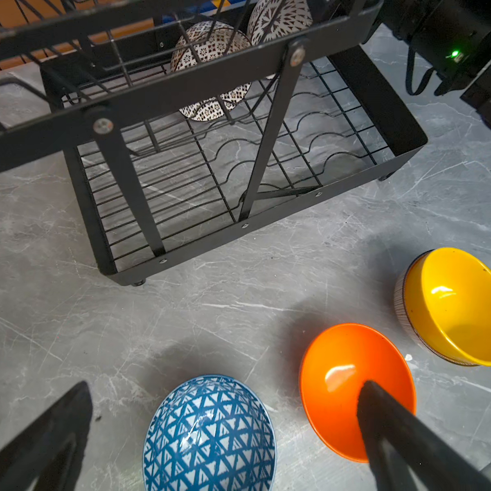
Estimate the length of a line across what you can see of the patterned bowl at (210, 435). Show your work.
Actual span ≈ 11.3 cm
Opposite edges: (147, 432), (273, 432)
Apparent span = 273 − 147 = 126 px
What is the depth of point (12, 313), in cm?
31.3
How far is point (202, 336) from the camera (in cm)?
32.0
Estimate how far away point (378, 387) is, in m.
0.091
